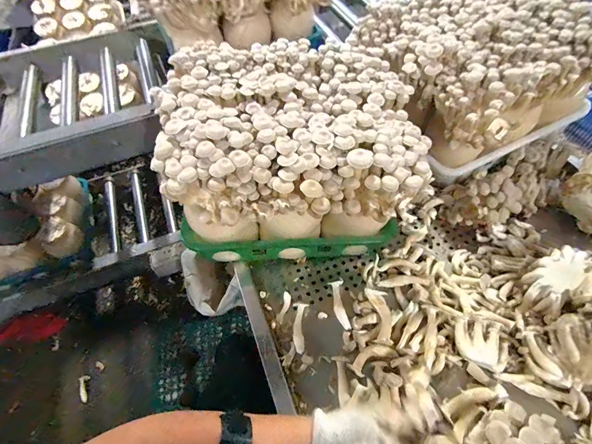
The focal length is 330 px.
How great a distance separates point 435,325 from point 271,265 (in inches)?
13.98

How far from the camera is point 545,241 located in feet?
2.645

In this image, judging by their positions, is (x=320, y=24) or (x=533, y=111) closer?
(x=533, y=111)

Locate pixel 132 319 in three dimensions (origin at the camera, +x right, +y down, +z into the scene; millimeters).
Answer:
(-814, 488, 1642)

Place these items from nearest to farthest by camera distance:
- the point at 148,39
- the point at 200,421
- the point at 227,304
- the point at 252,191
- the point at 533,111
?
the point at 200,421 < the point at 252,191 < the point at 533,111 < the point at 227,304 < the point at 148,39

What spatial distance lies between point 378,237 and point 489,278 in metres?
0.241

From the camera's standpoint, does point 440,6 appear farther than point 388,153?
Yes

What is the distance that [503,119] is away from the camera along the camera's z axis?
684 mm

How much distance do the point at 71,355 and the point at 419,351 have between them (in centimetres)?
165.5

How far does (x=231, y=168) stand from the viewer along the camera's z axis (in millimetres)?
496

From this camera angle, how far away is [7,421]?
4.649 feet

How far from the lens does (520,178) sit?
2.624ft

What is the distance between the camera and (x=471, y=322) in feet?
1.997

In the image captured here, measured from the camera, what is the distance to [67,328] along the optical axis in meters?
1.571

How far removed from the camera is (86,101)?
1656 millimetres

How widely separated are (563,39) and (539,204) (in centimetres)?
36.2

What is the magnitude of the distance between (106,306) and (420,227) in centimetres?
154.1

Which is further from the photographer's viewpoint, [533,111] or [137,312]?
[137,312]

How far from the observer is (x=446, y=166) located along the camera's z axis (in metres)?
0.819

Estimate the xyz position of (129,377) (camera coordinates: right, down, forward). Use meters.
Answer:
(-0.783, 0.734, 1.549)

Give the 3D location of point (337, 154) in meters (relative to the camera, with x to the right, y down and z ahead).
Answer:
(0.067, -0.110, 0.533)

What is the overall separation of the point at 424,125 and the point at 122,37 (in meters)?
1.246

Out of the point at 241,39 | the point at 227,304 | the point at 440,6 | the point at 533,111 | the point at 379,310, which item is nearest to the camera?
the point at 379,310
